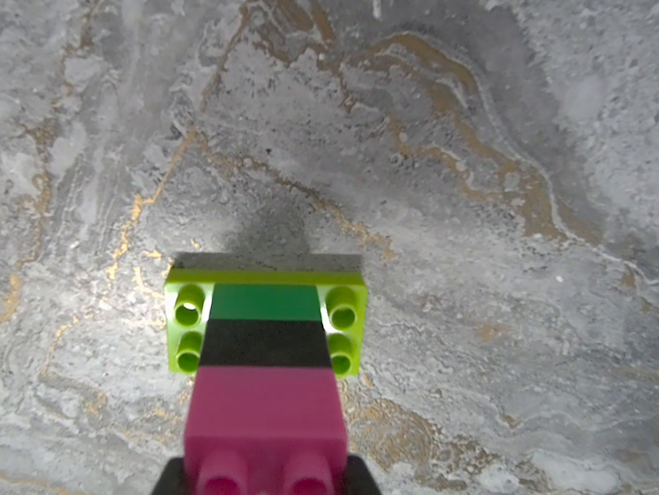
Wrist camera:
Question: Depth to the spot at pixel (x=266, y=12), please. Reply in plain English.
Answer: Roughly 119 mm from the viewpoint.

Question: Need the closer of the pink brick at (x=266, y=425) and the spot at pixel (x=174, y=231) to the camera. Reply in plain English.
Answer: Pretty sure it's the pink brick at (x=266, y=425).

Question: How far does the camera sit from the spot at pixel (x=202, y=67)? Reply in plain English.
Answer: Roughly 122 mm from the viewpoint.

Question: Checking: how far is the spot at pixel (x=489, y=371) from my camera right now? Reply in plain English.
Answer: Roughly 173 mm from the viewpoint.

